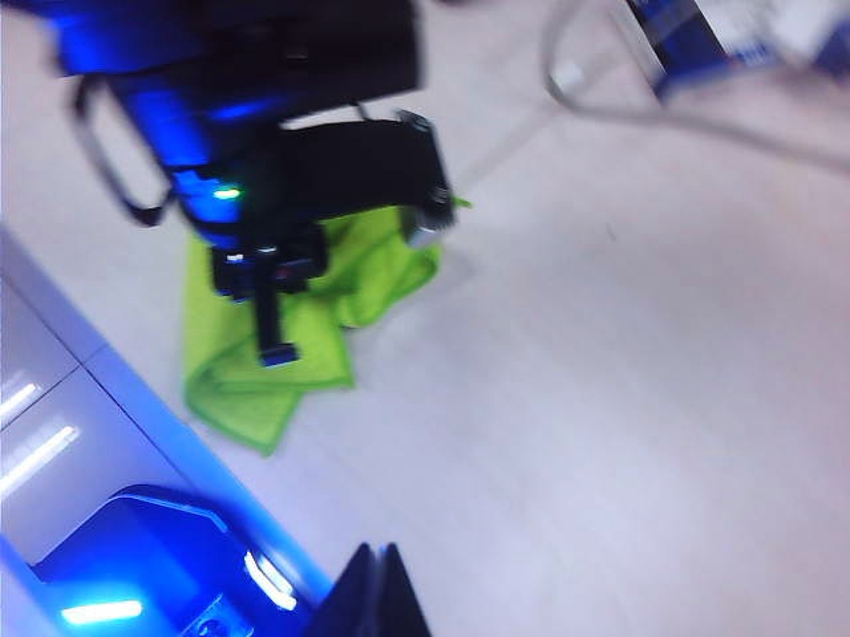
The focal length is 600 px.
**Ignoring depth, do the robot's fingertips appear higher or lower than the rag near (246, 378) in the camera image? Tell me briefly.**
The robot's fingertips are lower in the camera image.

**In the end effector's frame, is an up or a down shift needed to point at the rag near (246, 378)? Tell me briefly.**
It's down.

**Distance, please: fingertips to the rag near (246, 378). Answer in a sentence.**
From the fingertips, the distance to the rag near (246, 378) comes to 28.3 cm.

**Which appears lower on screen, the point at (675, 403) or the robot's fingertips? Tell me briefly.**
The robot's fingertips are lower in the shot.

